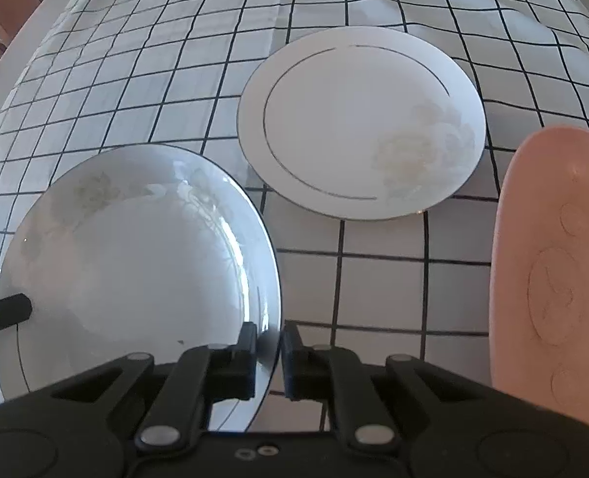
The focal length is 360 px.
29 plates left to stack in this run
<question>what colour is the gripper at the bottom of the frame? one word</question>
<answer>Black</answer>
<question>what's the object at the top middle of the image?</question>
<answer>It's a white plate with a thin dark line around its rim.</answer>
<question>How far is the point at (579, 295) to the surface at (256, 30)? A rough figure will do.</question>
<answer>About 31 cm, straight-line.</answer>
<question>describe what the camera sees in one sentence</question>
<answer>A black gripper is at the edge of a round white plate on a white cloth with a dark grid pattern, with another white plate and a pink dish nearby.</answer>
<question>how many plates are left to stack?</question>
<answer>29 plates</answer>
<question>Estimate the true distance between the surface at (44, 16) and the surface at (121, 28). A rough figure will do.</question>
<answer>Somewhere around 26 cm.</answer>
